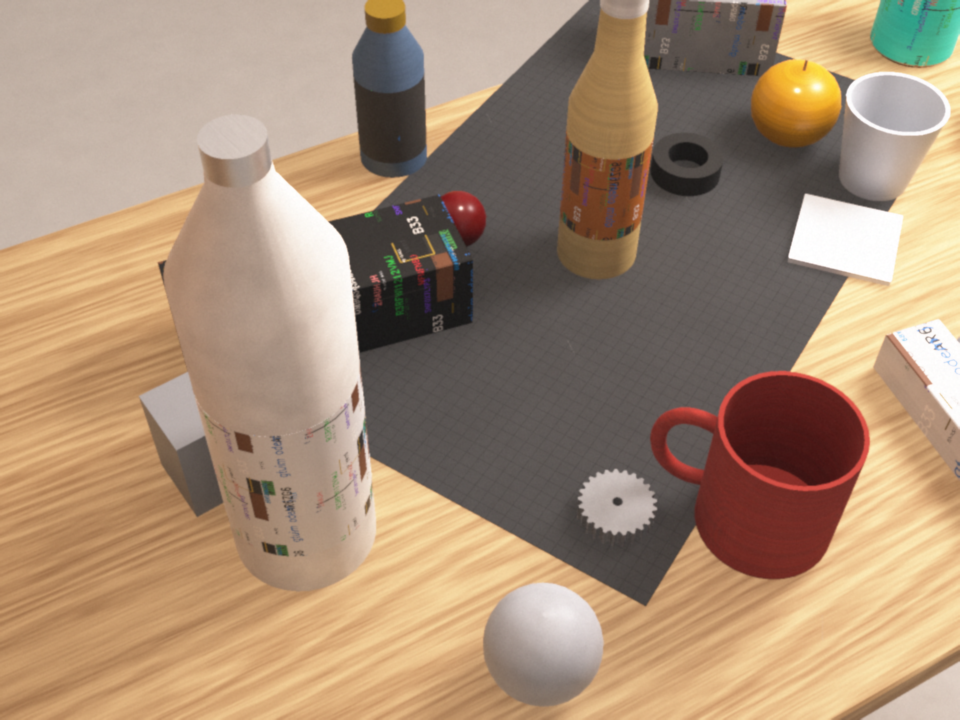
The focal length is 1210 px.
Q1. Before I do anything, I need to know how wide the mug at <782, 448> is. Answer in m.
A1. 0.119

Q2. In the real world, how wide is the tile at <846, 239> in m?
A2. 0.075

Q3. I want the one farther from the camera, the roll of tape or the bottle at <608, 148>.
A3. roll of tape

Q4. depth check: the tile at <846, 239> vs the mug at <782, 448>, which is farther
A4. tile

